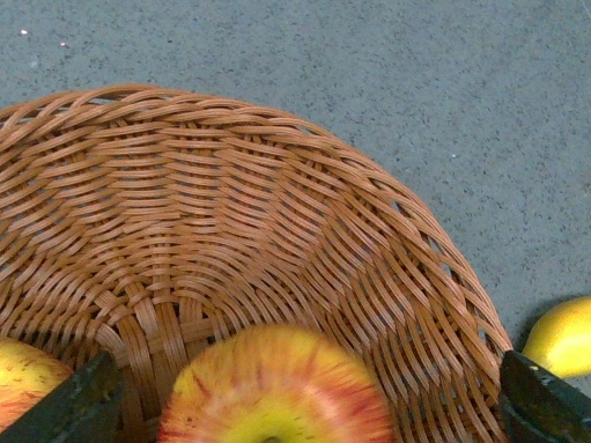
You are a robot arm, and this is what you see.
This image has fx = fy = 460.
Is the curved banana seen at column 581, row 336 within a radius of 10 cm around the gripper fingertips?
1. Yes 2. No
2.

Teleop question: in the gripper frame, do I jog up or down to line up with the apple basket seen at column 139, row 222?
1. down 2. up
1.

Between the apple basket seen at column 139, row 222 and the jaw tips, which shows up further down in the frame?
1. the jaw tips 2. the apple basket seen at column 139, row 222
1.

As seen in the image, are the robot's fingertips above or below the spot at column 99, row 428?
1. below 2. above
2.

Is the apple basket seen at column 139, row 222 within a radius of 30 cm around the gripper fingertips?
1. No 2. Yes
2.

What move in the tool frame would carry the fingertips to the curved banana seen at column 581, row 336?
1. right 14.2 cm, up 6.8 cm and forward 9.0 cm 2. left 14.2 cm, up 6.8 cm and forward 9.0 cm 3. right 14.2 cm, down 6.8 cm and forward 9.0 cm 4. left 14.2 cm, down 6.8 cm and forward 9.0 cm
3.

